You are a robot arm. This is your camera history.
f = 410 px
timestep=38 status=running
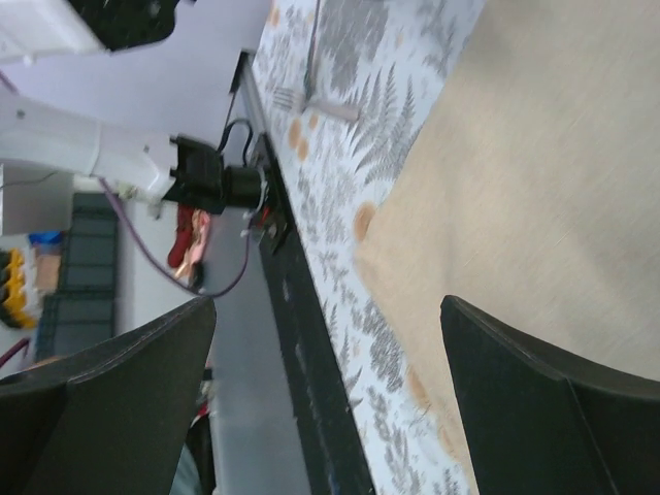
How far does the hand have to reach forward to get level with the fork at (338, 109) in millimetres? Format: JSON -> {"result_mm": 302}
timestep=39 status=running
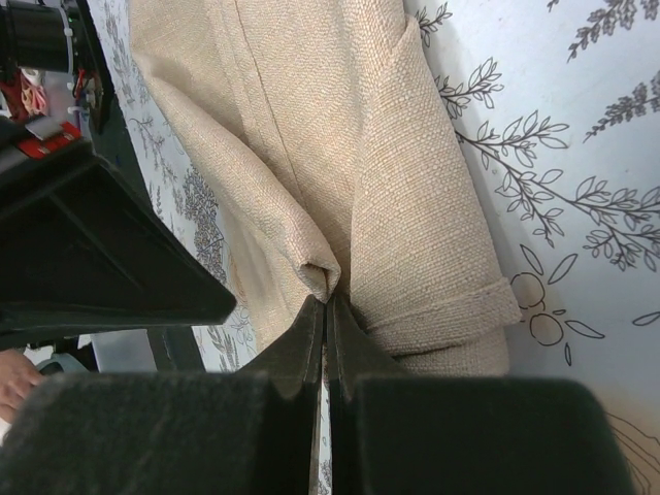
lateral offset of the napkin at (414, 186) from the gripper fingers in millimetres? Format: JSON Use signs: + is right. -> {"right_mm": 23}
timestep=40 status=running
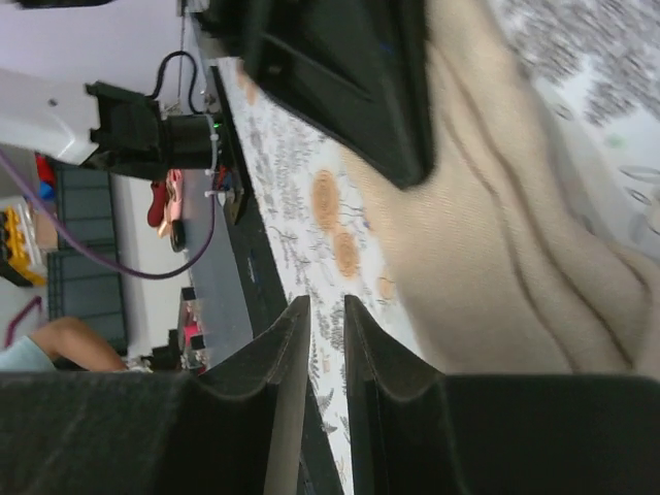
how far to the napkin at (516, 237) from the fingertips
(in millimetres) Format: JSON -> {"result_mm": 68}
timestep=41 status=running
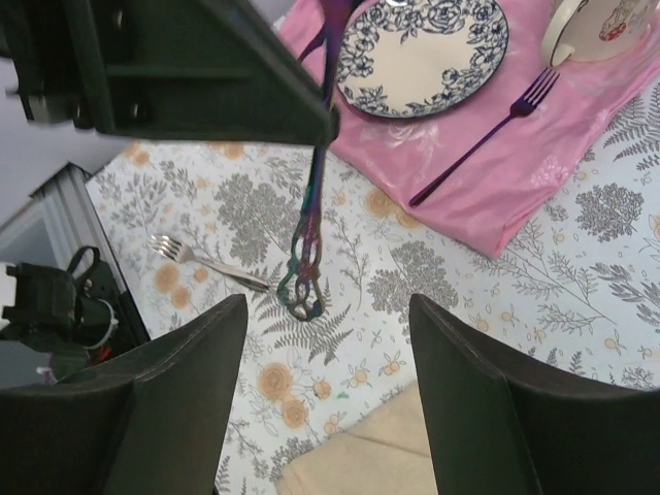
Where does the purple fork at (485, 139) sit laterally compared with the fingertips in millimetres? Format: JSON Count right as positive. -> {"right_mm": 175}
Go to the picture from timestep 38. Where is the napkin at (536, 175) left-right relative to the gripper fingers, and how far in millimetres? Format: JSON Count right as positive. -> {"right_mm": 114}
